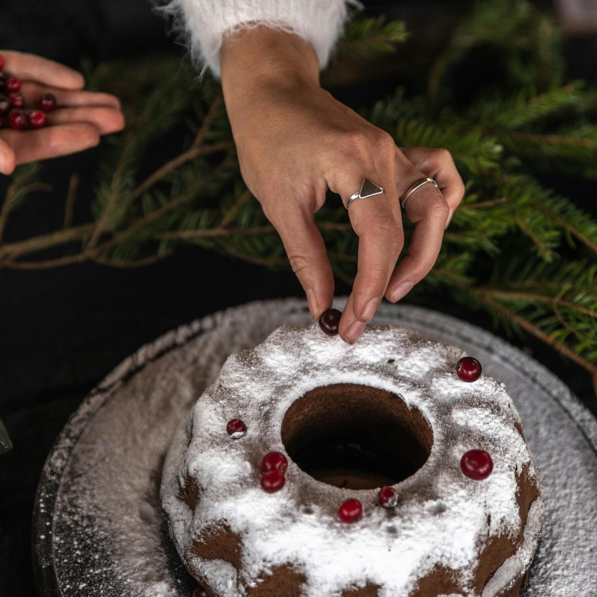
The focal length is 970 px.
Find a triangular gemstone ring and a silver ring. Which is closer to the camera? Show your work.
Triangular gemstone ring: pixel (365, 191), depth ≈ 42.3 cm
Silver ring: pixel (418, 187), depth ≈ 46.8 cm
Depths: 42.3 < 46.8
Closer to the camera: triangular gemstone ring
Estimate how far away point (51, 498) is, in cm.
44.4
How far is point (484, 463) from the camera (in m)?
0.410
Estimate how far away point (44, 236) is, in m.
0.628
